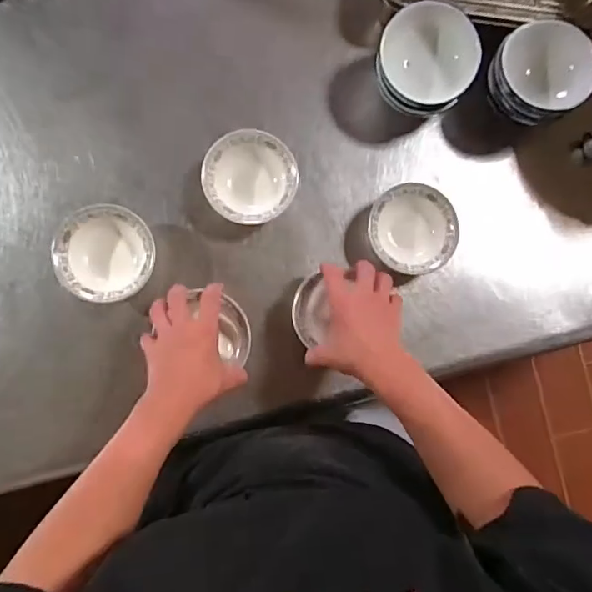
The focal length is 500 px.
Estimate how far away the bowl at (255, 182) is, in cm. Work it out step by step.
Endpoints: (200, 176), (299, 176)
Actual span ≈ 12.1 cm
Span in pixels = 299 − 200 = 99 px
Distance = focal length × actual span / span in pixels = 500 × 12.1 / 99 = 61.1 cm
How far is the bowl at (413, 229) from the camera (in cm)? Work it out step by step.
Endpoints: (413, 182), (413, 276)
Actual span ≈ 11.6 cm
Span in pixels = 276 − 182 = 94 px
Distance = focal length × actual span / span in pixels = 500 × 11.6 / 94 = 61.7 cm
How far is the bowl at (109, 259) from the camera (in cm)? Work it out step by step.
Endpoints: (50, 253), (155, 253)
Actual span ≈ 12.4 cm
Span in pixels = 155 − 50 = 105 px
Distance = focal length × actual span / span in pixels = 500 × 12.4 / 105 = 59.0 cm
